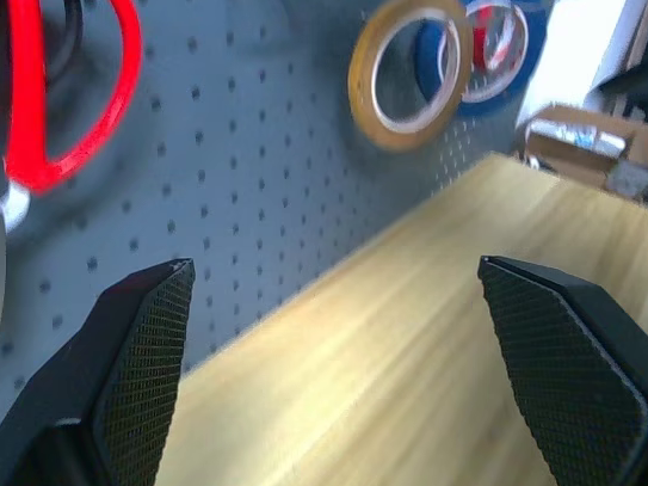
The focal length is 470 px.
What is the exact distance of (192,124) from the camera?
0.237 m

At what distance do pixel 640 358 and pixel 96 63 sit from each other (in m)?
0.199

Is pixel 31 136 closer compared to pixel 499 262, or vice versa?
pixel 499 262

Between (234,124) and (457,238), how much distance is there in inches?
12.08

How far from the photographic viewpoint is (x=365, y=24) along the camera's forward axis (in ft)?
1.006

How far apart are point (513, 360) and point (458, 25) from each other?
0.301m

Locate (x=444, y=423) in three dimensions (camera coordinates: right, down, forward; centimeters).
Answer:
(8.1, 12.2, 32.4)

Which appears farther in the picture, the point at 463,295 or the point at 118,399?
the point at 463,295

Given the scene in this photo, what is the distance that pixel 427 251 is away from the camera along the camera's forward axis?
47.0 cm

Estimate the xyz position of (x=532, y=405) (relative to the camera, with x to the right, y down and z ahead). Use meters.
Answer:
(0.038, 0.029, 0.087)

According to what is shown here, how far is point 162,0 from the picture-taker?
196 mm

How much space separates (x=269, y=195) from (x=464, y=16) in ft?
0.615

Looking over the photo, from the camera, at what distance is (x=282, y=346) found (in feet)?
1.171

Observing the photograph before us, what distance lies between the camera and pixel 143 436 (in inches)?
2.82

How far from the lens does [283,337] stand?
364 millimetres

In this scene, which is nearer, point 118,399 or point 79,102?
point 118,399

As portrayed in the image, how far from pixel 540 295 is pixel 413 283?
13.79 inches

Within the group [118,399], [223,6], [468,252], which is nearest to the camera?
[118,399]

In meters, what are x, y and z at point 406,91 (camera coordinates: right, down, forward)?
(0.067, -0.123, 0.382)

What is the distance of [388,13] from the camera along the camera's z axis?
0.905ft

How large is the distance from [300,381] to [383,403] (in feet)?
0.196

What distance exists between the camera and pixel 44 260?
20.7cm

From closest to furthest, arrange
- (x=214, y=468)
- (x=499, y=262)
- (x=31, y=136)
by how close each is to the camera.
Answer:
(x=499, y=262) < (x=31, y=136) < (x=214, y=468)
